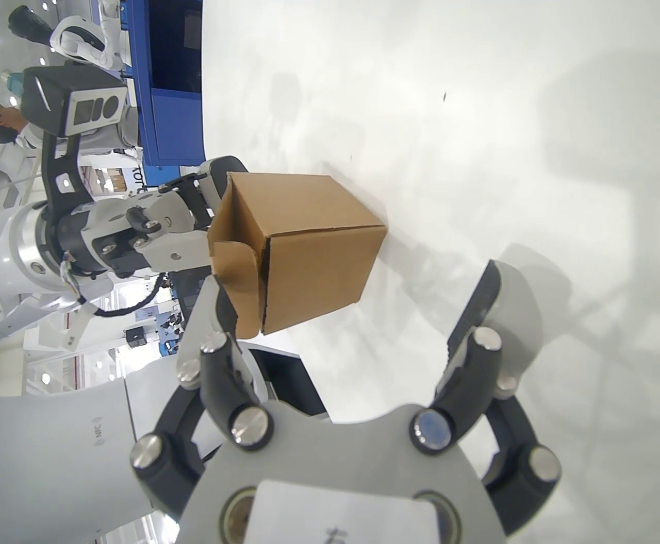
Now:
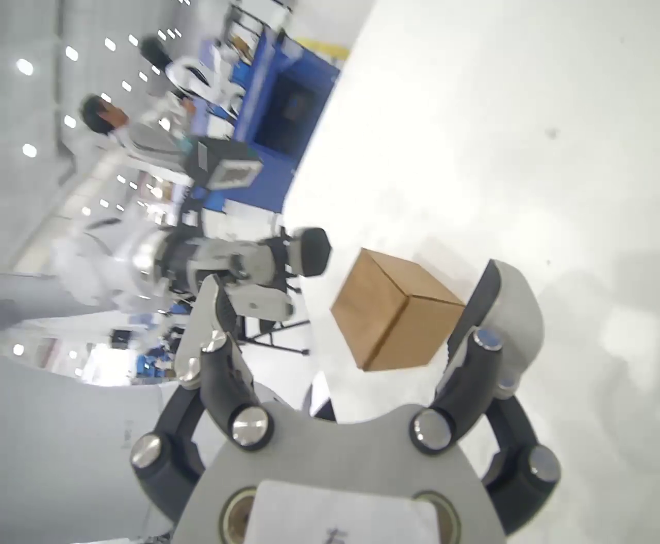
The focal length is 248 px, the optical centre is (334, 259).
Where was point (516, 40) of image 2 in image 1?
out of view
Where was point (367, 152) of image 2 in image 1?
[248, 40]
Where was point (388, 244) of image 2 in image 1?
[290, 150]
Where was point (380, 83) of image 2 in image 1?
out of view
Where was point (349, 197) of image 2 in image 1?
[248, 109]
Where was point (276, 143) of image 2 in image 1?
[187, 83]
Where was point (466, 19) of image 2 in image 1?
out of view
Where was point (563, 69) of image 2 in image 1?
out of view
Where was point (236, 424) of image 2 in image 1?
on the gripper
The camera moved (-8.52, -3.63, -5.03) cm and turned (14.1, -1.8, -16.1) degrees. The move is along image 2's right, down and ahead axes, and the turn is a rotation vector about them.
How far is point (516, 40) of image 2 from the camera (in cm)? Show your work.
Same point in image 1: out of view, so can't triangulate
Depth ≈ 22.6 cm
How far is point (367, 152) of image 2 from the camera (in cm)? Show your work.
Same point in image 1: (248, 40)
Lens distortion: too large to triangulate
Depth ≈ 40.8 cm
